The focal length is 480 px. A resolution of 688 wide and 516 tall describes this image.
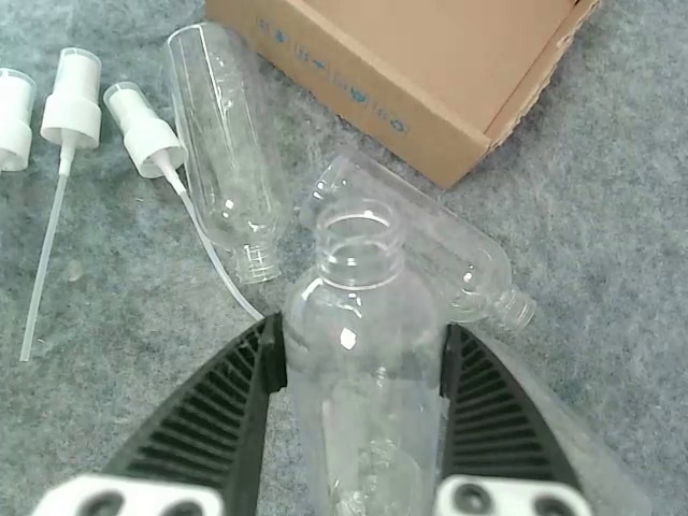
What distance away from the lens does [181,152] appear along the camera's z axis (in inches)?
8.82

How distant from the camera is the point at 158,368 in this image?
0.700ft

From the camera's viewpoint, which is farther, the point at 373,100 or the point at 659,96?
the point at 659,96

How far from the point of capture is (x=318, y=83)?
235 millimetres

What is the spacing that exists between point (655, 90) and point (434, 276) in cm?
18.0

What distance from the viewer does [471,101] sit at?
10.39 inches

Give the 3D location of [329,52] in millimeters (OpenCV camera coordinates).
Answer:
(-11, -89, 208)

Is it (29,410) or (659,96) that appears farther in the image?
(659,96)

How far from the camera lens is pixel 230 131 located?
0.740 ft

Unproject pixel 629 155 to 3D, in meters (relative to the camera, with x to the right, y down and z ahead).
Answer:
(0.155, -0.058, 0.273)

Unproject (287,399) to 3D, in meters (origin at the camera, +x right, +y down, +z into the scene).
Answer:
(-0.030, 0.063, 0.219)

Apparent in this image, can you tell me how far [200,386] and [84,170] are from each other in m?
0.17

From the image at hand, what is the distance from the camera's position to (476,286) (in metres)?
0.24

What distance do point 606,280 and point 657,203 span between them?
0.06 metres

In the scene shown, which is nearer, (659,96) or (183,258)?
(183,258)

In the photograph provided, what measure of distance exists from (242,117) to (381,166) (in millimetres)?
72

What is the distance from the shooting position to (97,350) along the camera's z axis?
212 mm

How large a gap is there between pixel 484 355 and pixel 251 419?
0.06 m

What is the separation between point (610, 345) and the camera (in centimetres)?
24.6

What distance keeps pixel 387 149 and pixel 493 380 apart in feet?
0.55

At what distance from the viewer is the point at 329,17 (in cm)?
26.4
